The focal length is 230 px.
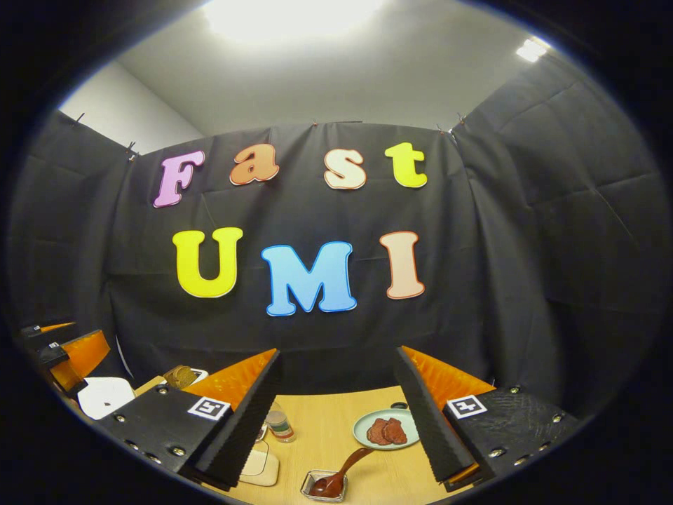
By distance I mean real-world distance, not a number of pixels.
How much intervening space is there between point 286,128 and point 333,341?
4.051 feet

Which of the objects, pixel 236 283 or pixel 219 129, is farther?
pixel 219 129

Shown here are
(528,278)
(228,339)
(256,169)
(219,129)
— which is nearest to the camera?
(528,278)

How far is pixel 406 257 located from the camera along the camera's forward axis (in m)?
0.92

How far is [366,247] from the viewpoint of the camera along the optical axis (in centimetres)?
92.2

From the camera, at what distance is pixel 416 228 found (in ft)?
3.16

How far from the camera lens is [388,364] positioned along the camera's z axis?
31.79 inches

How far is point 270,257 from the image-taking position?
875mm

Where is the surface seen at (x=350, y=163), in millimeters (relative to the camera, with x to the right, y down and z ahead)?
(69, -490, 1030)

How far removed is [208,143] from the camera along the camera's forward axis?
0.94 m

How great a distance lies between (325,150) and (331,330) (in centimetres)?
95.2

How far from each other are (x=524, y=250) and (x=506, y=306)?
0.876 feet

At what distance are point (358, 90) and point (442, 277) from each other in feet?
7.46

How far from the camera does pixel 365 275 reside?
0.89m

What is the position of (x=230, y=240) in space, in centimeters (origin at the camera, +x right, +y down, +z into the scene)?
(-44.2, -5.9, 87.4)

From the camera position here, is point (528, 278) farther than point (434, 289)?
No

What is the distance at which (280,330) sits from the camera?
81.4 centimetres

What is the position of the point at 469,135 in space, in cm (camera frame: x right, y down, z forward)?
(74.6, -75.3, 95.6)

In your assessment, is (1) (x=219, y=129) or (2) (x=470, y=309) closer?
(2) (x=470, y=309)

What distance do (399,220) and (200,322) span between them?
3.249 feet

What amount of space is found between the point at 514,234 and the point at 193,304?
136.8 cm

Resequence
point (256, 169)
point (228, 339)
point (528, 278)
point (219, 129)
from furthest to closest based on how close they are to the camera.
1. point (219, 129)
2. point (256, 169)
3. point (228, 339)
4. point (528, 278)

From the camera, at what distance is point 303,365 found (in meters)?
0.79
